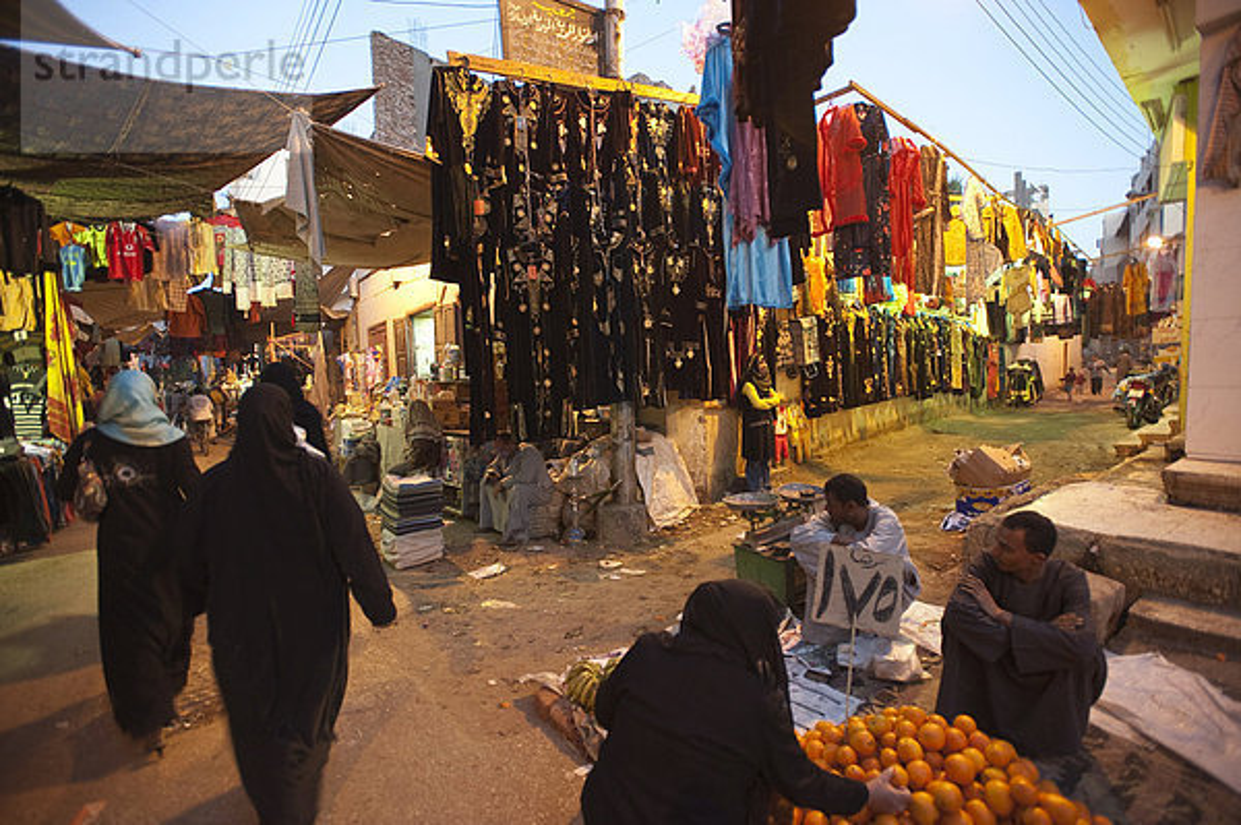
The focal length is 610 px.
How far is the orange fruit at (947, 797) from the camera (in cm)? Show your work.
Edges: (927, 791), (961, 791)
True size ~ 11.3 cm
Size in pixels = 961 - 927 = 34 px
Depth = focal length * true size / size in pixels = 610 * 11.3 / 34 = 202.7 cm
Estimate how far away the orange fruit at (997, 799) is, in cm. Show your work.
Edges: (999, 780), (999, 817)
True size ~ 12.6 cm
Size in pixels = 817 - 780 = 37 px
Depth = focal length * true size / size in pixels = 610 * 12.6 / 37 = 207.7 cm
